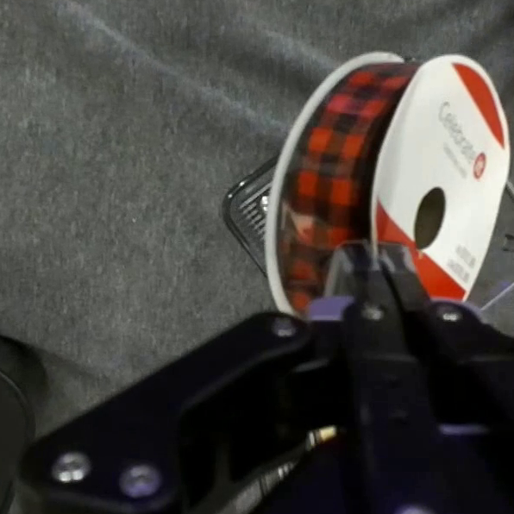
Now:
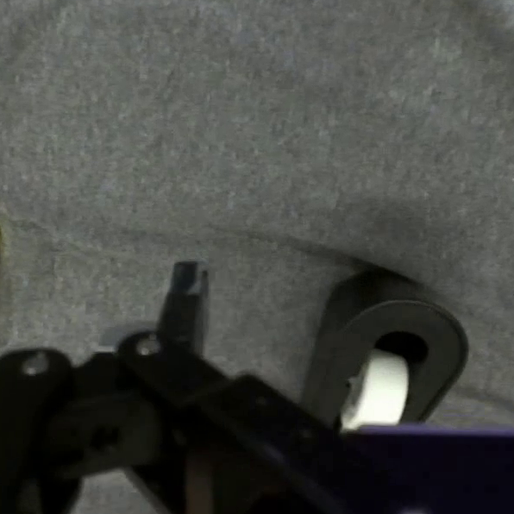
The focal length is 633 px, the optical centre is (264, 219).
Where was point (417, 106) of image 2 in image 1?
[11, 139]
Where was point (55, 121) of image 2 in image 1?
out of view
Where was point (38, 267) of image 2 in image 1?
out of view
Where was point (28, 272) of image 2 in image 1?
out of view
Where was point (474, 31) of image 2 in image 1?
[66, 58]
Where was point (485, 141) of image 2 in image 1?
[96, 176]
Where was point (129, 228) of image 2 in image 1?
out of view
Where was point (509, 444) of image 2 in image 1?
on the gripper
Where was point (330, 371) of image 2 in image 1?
out of view
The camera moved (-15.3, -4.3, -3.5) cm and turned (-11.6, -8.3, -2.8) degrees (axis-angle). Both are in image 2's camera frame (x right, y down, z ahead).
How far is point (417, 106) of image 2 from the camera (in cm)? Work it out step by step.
Match in image 1: (11, 139)
Lens distortion: small
Without the rotation = (11, 139) rotated by (11.6, 8.3, 2.8) degrees = (110, 0)
Disparity in x = 110 - 417 = -307 px
Pixels from centre = 110 - 264 = -154 px
Depth = (focal length * move right - pixels from centre * move ahead) / disparity = (633 * (-15.3) - (-154) * (-3.5)) / (-307) = (-9684.9 - 539) / (-307) = -10223.9 / (-307) = 33.3 cm
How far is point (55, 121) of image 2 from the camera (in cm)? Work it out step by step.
Match in image 1: out of view, so can't triangulate
Estimated depth ≈ 33.6 cm
